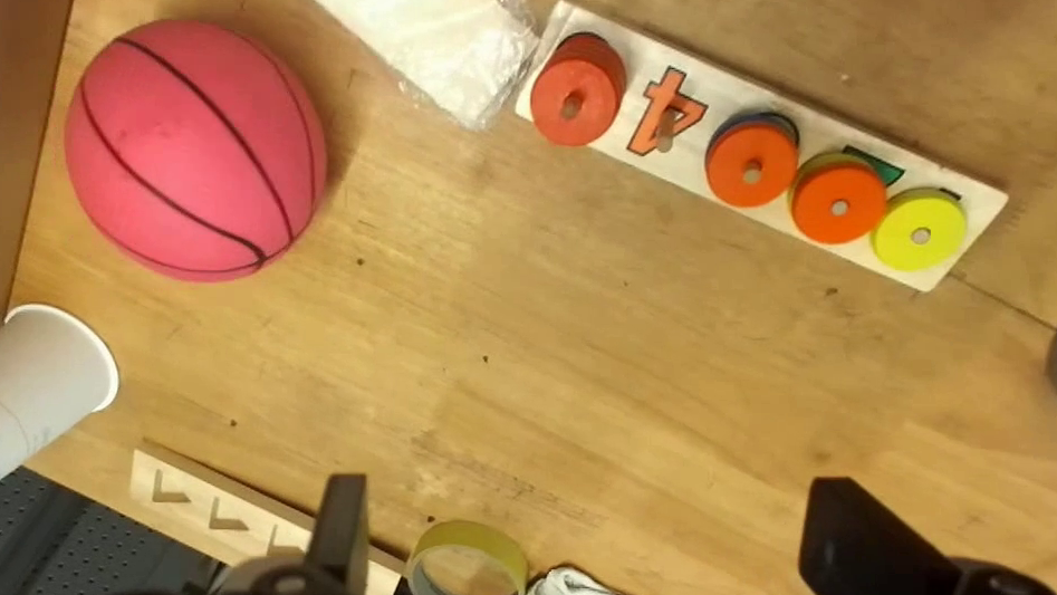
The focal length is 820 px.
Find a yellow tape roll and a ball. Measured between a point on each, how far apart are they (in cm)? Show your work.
Yellow tape roll: pixel (467, 531), depth ≈ 57.0 cm
Ball: pixel (195, 152), depth ≈ 36.6 cm
Difference in the image plane ≈ 24.2 cm
Depth difference = 57.0 - 36.6 = 20.4 cm
Distance = √(difference in the image plane² + depth difference²) = √(24.2² + 20.4²) = 31.7 cm
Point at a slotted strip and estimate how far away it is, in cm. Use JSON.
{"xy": [198, 504], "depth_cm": 62.7}
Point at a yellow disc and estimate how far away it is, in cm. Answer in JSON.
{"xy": [920, 232], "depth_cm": 36.4}
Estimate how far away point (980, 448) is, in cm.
44.1
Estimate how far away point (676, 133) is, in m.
0.378
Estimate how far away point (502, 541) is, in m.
0.569
